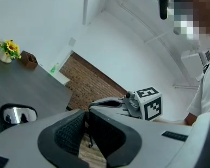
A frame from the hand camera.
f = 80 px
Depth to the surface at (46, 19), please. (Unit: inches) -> The camera is 23.0 in from the surface at (46, 19).
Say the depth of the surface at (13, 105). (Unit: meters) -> 0.185 m or so.
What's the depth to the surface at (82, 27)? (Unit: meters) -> Estimated at 1.715 m.
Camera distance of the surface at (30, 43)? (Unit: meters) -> The surface at (30, 43) sits about 0.609 m away.
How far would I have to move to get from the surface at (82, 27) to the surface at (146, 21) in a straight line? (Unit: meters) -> About 1.663 m apart.
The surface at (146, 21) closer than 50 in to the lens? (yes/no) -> no
